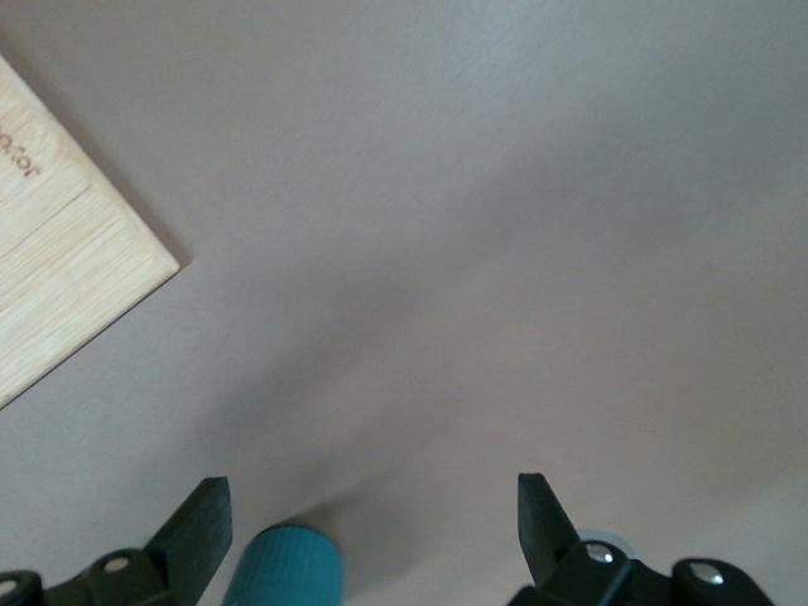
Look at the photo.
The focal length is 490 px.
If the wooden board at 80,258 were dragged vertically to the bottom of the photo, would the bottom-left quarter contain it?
yes
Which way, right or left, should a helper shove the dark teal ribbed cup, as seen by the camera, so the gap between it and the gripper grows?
left
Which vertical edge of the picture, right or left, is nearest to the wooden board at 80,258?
left
